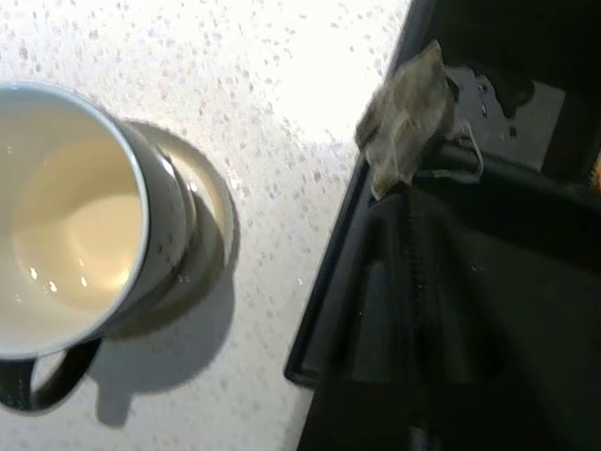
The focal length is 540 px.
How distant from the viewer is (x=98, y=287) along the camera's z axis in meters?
0.26

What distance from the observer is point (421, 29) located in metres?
0.20

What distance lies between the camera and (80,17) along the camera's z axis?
293 millimetres

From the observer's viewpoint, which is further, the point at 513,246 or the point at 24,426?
the point at 24,426

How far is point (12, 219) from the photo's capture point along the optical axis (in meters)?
0.24

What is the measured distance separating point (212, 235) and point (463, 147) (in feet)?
0.44

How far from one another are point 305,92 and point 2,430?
23.1 centimetres

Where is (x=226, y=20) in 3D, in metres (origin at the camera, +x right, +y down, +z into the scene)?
(-0.037, -0.105, 0.282)

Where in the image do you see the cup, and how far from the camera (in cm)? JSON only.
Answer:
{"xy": [15, 219], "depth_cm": 24.1}

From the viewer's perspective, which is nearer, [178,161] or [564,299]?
[564,299]

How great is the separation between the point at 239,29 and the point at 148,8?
0.05 metres

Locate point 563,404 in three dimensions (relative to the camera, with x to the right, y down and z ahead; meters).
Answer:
(0.124, 0.085, 0.239)

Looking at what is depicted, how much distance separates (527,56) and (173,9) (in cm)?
17.9

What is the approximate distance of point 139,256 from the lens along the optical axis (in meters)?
0.18

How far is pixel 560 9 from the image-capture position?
19.9cm

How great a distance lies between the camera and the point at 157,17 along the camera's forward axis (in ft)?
0.94

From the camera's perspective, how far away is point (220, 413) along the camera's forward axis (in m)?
0.27

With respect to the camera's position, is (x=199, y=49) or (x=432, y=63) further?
(x=199, y=49)
